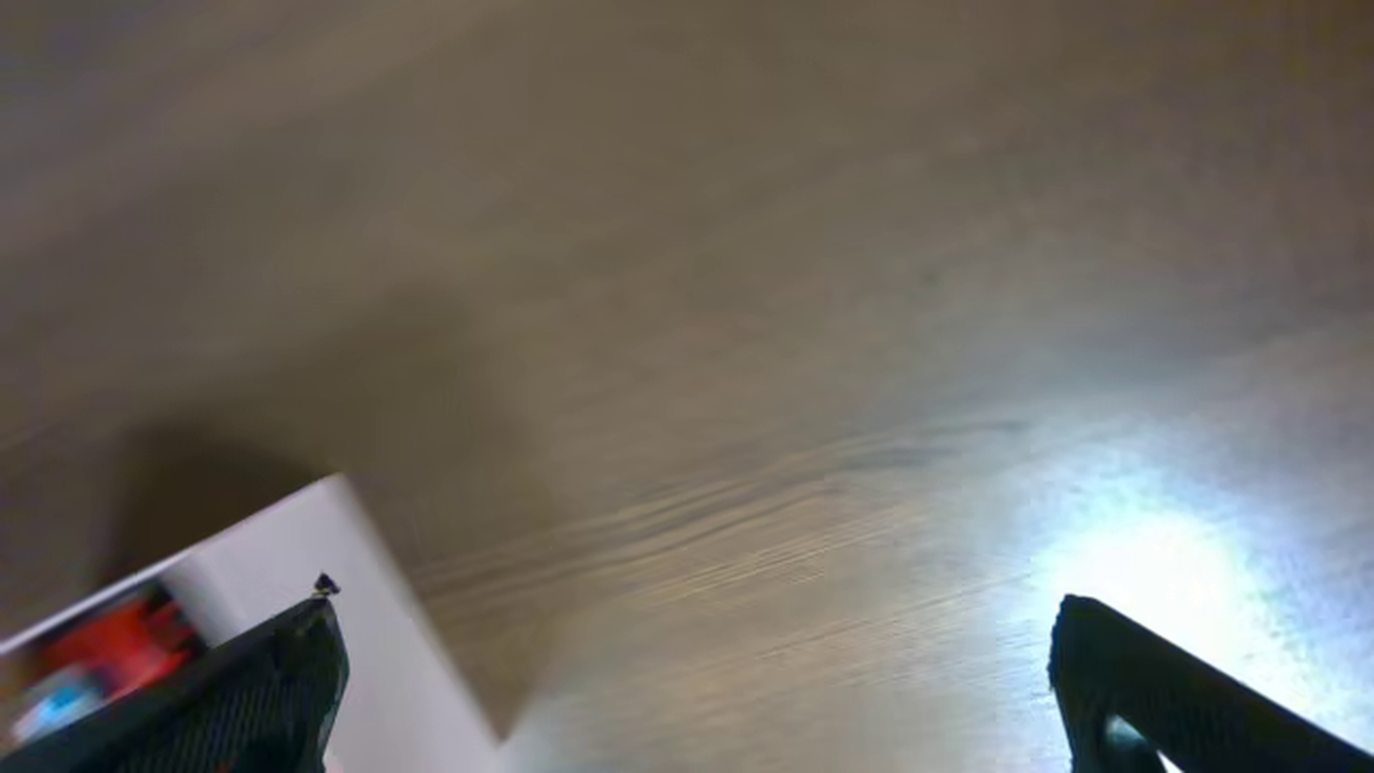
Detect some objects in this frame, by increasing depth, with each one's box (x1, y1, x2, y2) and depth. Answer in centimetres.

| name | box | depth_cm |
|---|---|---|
| light blue object | [13, 668, 105, 743] | 33.7 |
| red object | [41, 599, 193, 700] | 35.2 |

